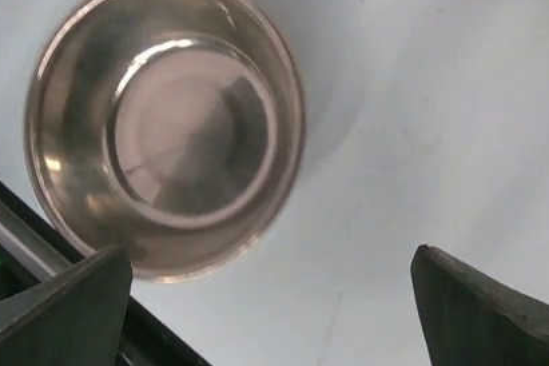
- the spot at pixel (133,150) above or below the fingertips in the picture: Above
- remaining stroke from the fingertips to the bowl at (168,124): 0.119 m
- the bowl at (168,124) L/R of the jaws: Left
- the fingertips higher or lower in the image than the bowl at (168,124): Lower
